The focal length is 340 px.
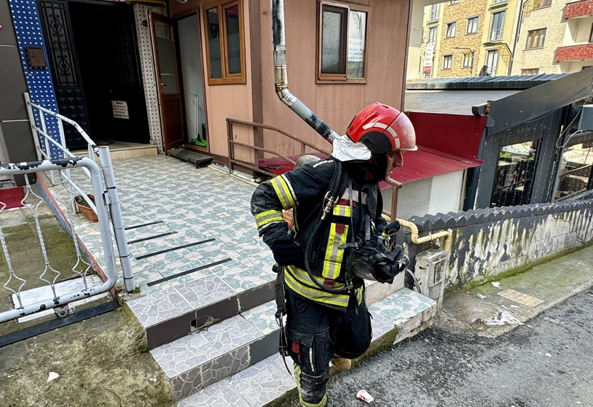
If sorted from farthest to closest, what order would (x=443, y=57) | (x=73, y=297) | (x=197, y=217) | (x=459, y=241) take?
(x=443, y=57) > (x=459, y=241) > (x=197, y=217) > (x=73, y=297)

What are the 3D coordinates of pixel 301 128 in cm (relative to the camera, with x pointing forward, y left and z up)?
(671, -2, 151)

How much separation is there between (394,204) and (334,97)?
11.0 ft

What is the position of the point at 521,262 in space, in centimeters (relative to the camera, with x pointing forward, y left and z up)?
(791, -449, -117)

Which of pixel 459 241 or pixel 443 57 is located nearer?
pixel 459 241

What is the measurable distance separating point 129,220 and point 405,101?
8432 mm

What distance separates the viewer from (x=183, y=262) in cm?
342

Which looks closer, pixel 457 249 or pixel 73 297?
pixel 73 297

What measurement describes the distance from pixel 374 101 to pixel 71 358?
7657 mm

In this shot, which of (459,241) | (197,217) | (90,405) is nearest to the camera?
(90,405)

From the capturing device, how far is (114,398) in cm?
225

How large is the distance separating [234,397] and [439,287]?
9.99ft

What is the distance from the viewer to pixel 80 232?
12.1 ft

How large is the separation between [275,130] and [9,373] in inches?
177

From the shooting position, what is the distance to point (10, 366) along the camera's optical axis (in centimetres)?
223

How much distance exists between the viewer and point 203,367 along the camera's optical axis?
252cm

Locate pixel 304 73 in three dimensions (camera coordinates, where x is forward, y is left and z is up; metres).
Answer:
(6.37, -0.09, 2.47)

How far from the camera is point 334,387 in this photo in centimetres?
310

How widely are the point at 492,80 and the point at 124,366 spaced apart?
42.9 ft

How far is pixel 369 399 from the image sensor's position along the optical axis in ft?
10.00

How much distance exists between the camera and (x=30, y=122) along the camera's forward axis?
5.38 m

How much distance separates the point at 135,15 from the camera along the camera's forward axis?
6.80 meters

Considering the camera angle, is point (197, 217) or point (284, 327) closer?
point (284, 327)
